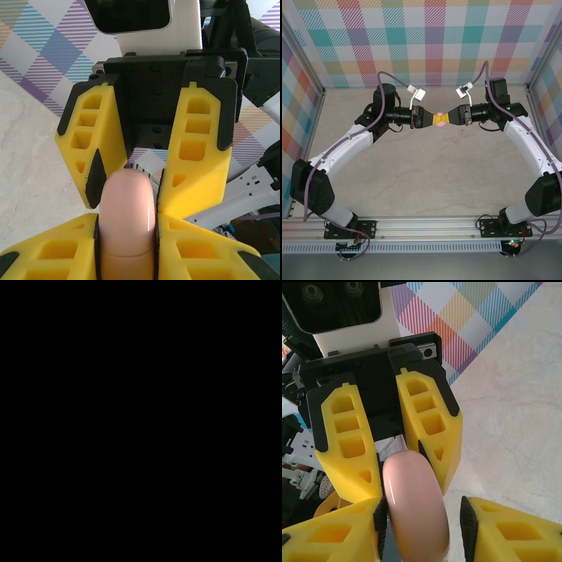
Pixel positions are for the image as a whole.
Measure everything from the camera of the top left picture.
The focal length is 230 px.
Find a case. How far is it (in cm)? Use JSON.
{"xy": [128, 216], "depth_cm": 7.3}
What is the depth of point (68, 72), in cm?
66.0
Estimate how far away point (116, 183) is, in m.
0.08
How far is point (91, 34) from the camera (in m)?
0.60
